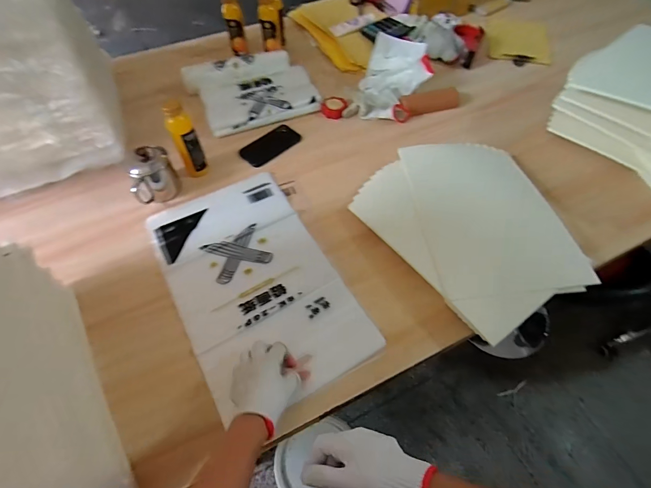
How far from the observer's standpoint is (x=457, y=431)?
122.3cm

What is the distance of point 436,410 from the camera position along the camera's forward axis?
4.117 ft

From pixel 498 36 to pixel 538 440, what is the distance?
52.79 inches

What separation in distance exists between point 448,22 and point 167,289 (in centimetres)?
109.0

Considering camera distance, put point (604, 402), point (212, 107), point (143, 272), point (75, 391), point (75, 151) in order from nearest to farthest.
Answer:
point (75, 391), point (143, 272), point (75, 151), point (212, 107), point (604, 402)

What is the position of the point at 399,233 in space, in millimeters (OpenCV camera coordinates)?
(143, -20, 673)

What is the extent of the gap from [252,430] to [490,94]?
0.96 meters

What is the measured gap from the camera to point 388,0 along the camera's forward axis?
44.79 inches

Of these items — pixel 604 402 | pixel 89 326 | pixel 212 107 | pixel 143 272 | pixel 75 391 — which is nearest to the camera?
pixel 75 391

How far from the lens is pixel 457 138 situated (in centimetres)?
85.9

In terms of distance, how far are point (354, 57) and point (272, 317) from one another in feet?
2.58

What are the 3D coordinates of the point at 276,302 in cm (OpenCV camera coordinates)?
(-8.7, 10.5, 62.1)

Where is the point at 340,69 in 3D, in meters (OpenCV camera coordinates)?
(0.044, -0.509, 1.006)

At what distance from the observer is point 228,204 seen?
748 mm

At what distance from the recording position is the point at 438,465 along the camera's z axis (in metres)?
1.19

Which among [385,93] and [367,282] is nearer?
[367,282]

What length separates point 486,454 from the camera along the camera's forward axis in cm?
118.9

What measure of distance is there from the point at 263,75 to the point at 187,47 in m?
0.30

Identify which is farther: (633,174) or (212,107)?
(212,107)

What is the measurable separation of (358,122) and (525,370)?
114.5 cm

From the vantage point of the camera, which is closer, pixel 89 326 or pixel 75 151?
pixel 89 326

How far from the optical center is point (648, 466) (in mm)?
1307

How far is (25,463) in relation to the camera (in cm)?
30.6
